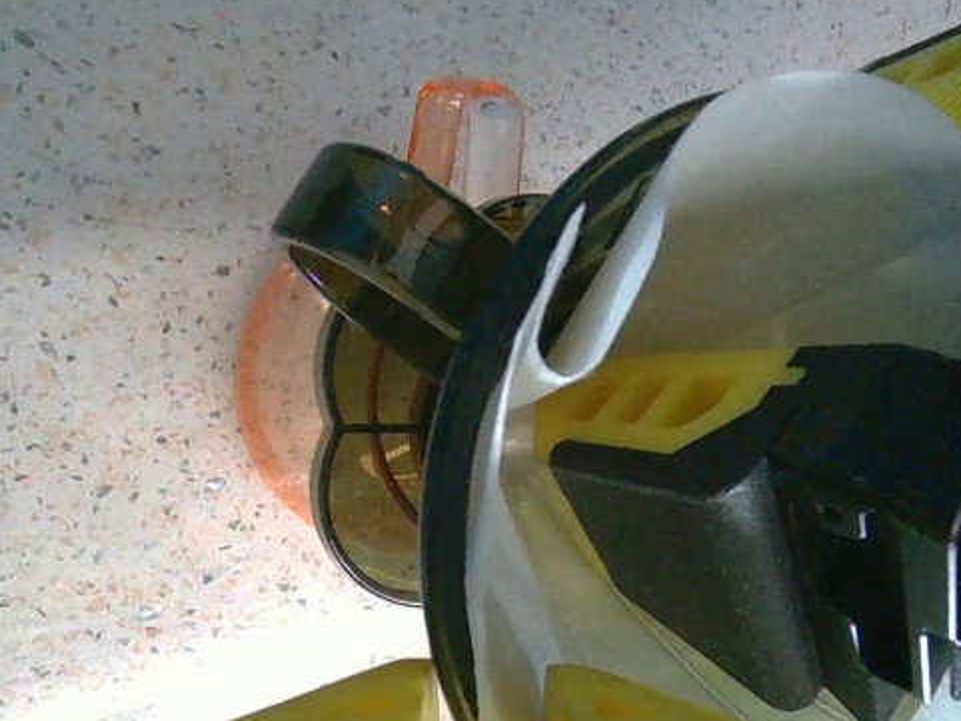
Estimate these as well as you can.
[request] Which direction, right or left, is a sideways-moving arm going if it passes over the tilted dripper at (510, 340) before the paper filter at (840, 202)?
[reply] right
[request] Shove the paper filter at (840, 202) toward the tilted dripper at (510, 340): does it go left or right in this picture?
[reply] left
